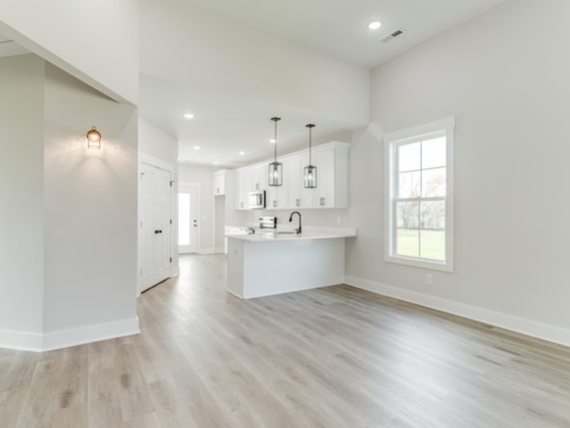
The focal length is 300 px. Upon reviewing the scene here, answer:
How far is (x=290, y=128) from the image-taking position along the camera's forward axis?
5.37m

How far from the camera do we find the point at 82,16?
2308mm

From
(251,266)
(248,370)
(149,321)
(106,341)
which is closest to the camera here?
(248,370)

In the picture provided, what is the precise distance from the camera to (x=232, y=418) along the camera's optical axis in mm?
1833

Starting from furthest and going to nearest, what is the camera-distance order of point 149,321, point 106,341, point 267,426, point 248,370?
point 149,321 > point 106,341 > point 248,370 > point 267,426

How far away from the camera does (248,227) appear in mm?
8479

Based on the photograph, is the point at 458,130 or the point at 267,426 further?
the point at 458,130

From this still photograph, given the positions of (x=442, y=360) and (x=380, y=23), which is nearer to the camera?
(x=442, y=360)

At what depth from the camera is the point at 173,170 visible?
19.4ft

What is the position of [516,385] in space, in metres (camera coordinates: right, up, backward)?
(1.68, -1.24, -2.25)

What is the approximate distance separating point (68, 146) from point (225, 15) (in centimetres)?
234

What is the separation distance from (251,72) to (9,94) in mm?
2515

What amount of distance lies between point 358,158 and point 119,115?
368cm

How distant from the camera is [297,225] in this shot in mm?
7023

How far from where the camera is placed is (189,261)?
308 inches

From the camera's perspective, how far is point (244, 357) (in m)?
2.63

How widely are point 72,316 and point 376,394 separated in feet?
9.01

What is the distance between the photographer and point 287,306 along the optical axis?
13.6 feet

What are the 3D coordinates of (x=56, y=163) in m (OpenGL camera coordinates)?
(-2.13, 0.47, -2.79)

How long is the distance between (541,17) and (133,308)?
516cm

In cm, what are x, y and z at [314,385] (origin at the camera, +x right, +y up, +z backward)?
(21, -124, -221)

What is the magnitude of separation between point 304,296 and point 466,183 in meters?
2.67

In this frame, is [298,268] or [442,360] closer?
[442,360]
